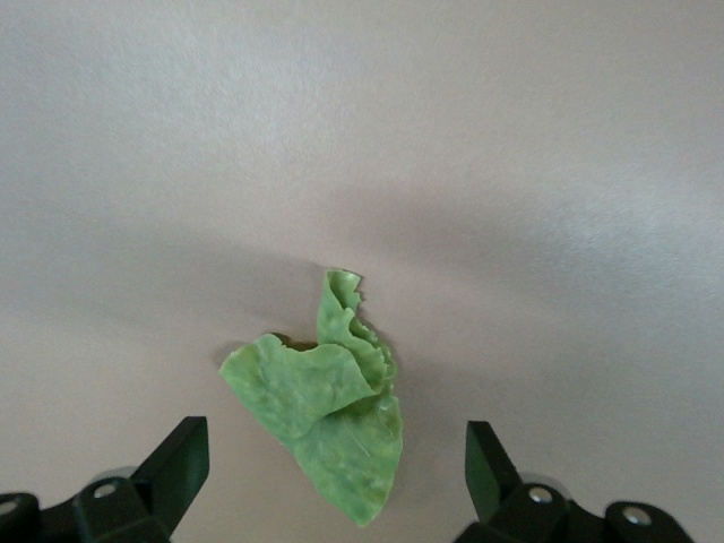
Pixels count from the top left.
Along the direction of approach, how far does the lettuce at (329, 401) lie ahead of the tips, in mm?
66 mm.
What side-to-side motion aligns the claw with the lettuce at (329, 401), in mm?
9 mm to the left.
